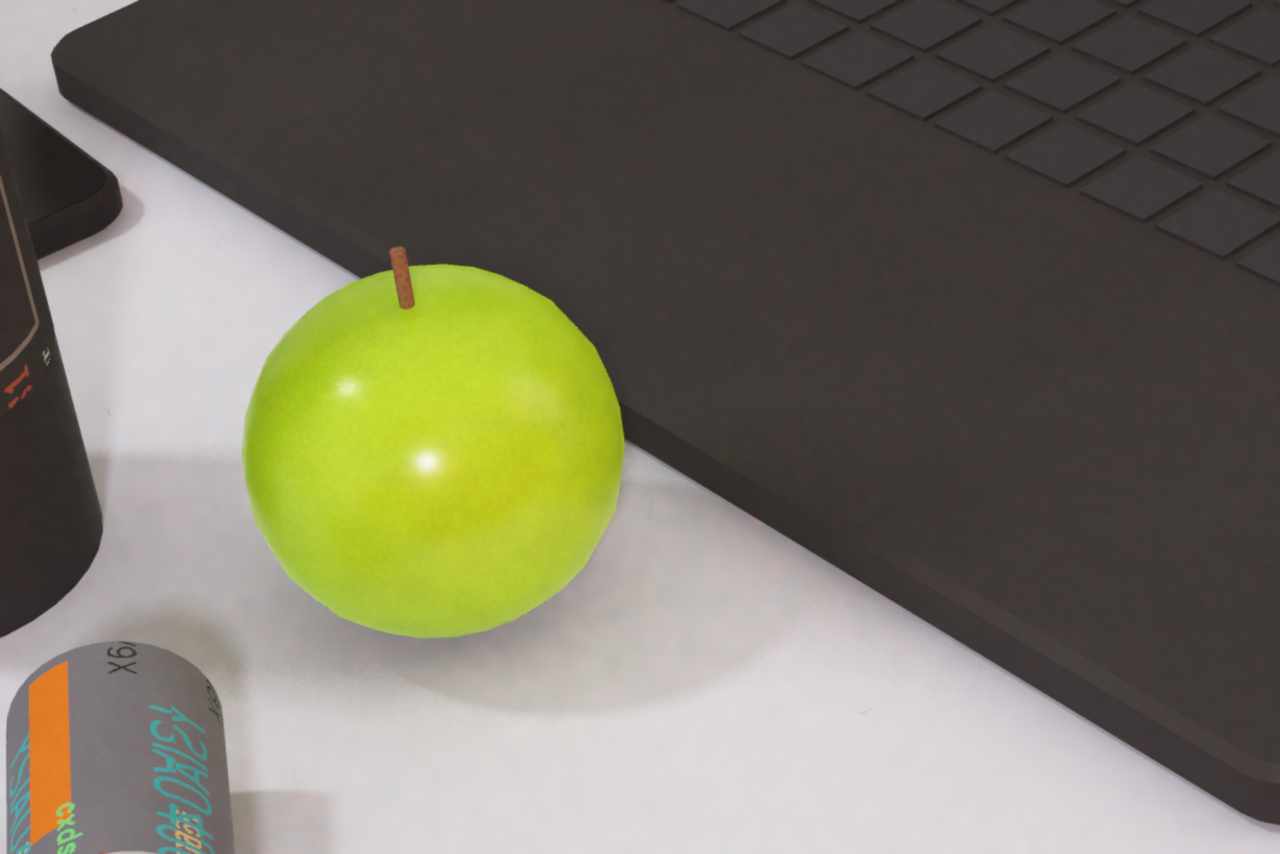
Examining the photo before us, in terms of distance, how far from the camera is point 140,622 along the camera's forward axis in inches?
21.58

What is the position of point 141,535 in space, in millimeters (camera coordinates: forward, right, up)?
(568, -87, -19)

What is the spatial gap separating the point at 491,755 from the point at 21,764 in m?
0.075

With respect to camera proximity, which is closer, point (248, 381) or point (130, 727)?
point (130, 727)

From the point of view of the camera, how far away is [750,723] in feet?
1.673

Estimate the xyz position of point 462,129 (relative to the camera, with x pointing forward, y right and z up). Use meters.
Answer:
(0.647, -0.035, 0.059)

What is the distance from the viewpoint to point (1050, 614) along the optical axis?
1.655 ft

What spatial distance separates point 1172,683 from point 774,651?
0.068m

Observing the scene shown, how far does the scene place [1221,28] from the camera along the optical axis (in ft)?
2.118

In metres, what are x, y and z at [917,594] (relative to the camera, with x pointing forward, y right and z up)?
(0.520, 0.044, -0.027)

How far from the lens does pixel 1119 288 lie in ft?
1.887

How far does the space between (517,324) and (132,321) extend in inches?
5.39

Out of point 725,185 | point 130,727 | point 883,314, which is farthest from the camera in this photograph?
point 725,185

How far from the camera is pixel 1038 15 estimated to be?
0.656 meters

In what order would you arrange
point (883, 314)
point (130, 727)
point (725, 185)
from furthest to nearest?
1. point (725, 185)
2. point (883, 314)
3. point (130, 727)

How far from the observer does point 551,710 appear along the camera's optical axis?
51.8cm

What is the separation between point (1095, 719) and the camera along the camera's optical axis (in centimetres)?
49.7

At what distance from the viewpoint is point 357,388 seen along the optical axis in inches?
19.81

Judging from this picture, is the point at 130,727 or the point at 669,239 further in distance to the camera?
the point at 669,239

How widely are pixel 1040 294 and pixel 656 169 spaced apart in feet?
0.288

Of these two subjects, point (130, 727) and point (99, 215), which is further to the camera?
point (99, 215)

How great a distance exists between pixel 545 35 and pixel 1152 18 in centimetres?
12.4

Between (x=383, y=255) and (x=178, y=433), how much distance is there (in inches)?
2.10
